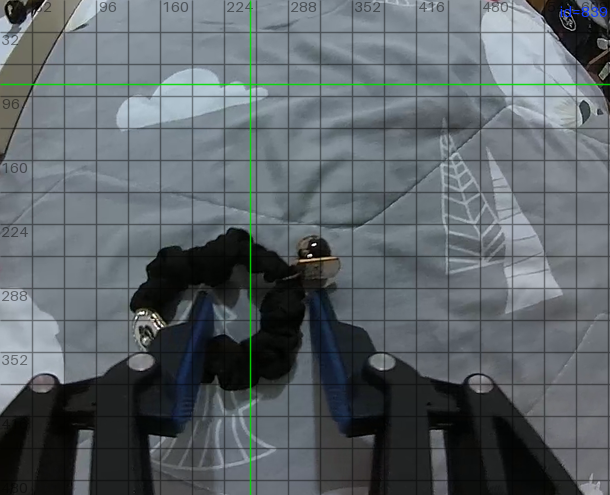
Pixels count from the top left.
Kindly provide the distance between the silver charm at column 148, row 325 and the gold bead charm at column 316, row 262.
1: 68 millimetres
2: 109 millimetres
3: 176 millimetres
1
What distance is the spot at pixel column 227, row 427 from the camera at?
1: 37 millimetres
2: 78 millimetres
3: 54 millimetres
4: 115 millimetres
4
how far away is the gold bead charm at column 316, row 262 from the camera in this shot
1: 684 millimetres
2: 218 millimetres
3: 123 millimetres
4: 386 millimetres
3
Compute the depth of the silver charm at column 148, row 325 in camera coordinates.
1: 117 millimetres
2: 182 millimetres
1
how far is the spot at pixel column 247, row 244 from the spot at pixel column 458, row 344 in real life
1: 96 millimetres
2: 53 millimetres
1
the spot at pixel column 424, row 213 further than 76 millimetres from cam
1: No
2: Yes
2
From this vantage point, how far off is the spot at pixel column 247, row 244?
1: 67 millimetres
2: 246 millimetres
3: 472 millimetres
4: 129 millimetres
4
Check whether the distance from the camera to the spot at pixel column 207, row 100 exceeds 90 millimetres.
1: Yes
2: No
1
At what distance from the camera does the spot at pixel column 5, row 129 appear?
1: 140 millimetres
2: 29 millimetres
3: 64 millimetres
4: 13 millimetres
1
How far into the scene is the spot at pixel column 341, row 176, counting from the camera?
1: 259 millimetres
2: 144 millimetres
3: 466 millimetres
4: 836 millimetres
2
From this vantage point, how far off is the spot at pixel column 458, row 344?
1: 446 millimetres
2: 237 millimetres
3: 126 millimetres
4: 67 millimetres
3
